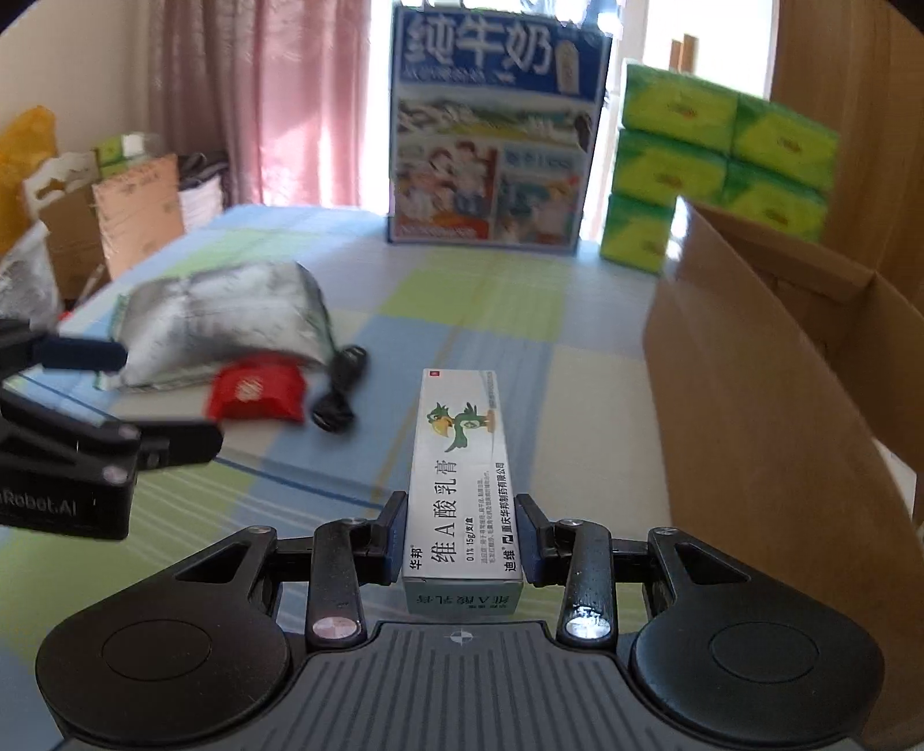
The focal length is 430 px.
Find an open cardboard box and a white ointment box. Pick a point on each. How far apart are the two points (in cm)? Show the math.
Open cardboard box: pixel (768, 392), depth ≈ 12.8 cm
White ointment box: pixel (462, 468), depth ≈ 14.1 cm
Offset in the image plane ≈ 11.4 cm
Depth offset = 14.1 − 12.8 = 1.3 cm
Straight-line distance = √(offset in the image plane² + depth offset²) = √(11.4² + 1.3²) = 11.5 cm
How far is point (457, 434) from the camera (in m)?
0.151
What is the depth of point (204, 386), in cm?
26.4
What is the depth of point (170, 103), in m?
1.144
